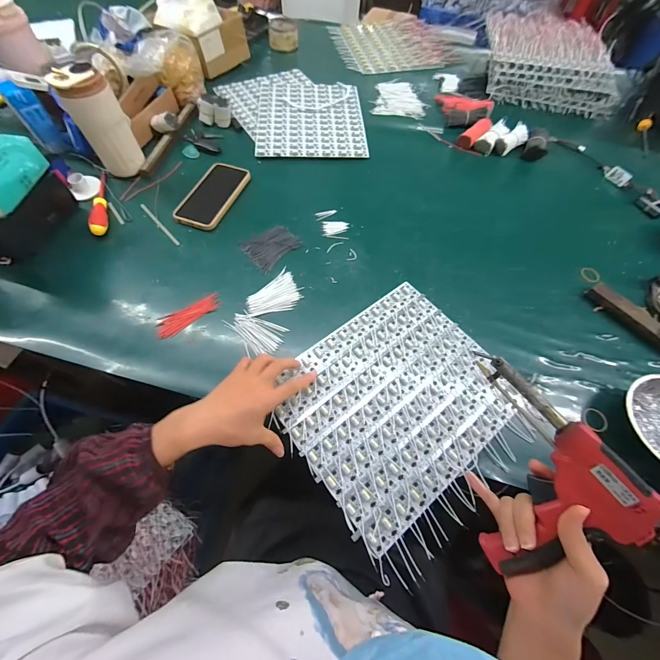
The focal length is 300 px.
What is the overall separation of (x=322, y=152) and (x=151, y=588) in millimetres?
893

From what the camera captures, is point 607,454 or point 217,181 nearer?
point 607,454

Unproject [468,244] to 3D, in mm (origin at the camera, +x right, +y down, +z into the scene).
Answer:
(255, -158, 562)

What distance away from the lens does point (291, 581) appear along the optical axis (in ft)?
0.945

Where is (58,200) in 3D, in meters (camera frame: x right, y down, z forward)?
(-0.460, -0.219, 0.515)

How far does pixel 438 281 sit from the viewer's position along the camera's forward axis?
0.514 metres

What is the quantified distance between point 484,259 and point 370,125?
16.92 inches

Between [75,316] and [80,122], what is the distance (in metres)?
0.323

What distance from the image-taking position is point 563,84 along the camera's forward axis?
0.766 m

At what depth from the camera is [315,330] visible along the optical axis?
458mm

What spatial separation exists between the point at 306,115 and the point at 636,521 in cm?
86.3

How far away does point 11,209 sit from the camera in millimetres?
429

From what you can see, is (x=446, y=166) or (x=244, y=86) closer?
(x=446, y=166)

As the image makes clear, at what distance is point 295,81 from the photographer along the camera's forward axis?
0.784m

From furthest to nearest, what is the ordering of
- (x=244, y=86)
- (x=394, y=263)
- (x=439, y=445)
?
(x=244, y=86)
(x=394, y=263)
(x=439, y=445)

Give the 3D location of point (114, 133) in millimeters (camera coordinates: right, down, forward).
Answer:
(-379, -346, 534)

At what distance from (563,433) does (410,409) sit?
16.2 cm

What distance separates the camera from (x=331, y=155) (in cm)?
65.8

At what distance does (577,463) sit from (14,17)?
1057 millimetres

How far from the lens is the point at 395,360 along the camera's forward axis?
1.422 ft

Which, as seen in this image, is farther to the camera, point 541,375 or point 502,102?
point 502,102

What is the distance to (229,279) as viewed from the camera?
50.1 cm

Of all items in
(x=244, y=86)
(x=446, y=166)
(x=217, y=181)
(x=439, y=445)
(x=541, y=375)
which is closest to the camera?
(x=439, y=445)
